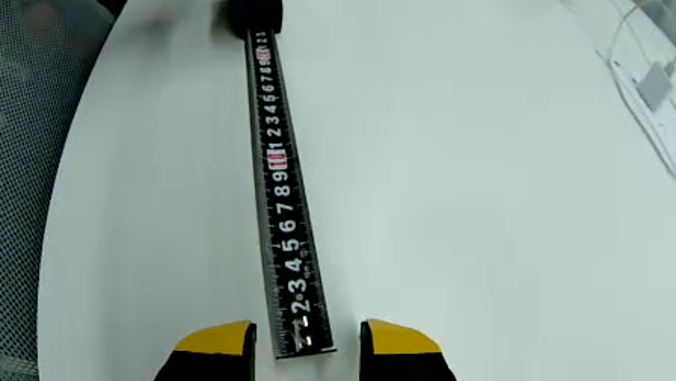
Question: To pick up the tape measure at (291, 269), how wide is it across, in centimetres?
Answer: About 2.5 centimetres, judging by the image.

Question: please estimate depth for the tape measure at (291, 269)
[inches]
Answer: Somewhere near 5.6 inches.

